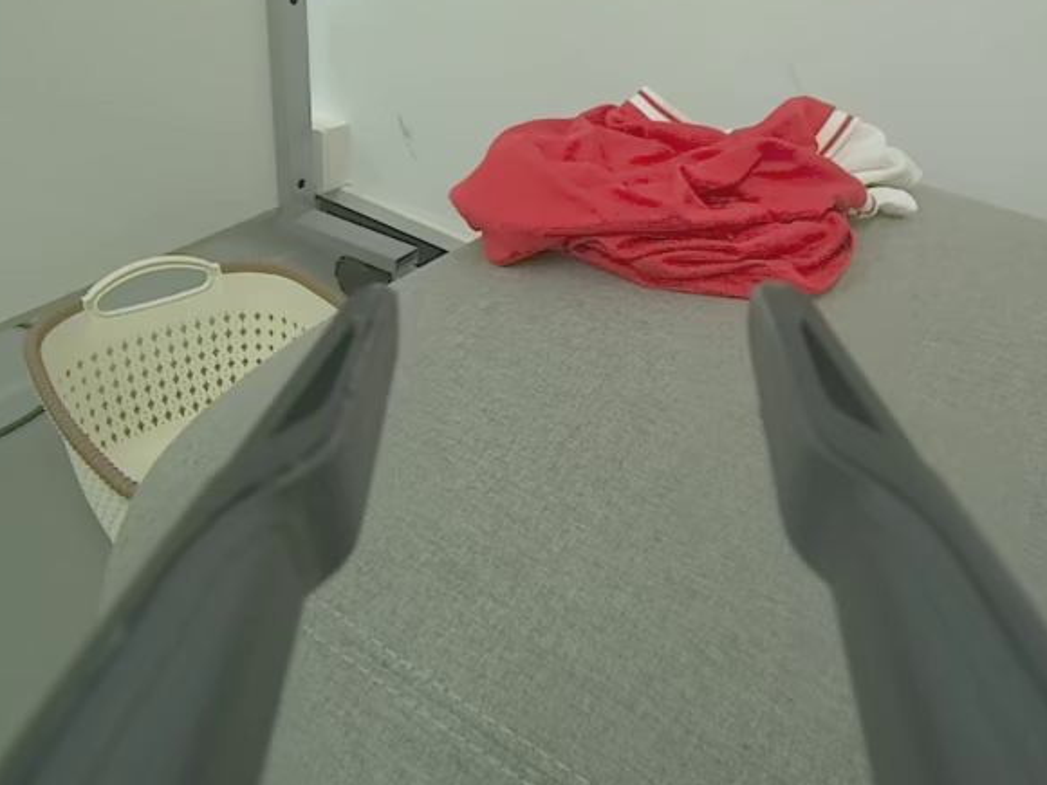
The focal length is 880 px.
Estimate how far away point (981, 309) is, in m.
0.417
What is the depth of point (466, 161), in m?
1.026
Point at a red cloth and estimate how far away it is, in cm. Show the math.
Position in the image: (701, 208)
Edges: (459, 210), (865, 193)
Span in pixels = √((865 - 459)² + (210 - 193)²) = 406 px
True span ≈ 21.2 cm
Depth = focal length · true span / span in pixels = 880 · 21.2 / 406 = 46.0 cm
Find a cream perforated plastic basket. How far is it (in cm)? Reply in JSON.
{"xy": [132, 365], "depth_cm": 80.6}
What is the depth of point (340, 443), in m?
0.083
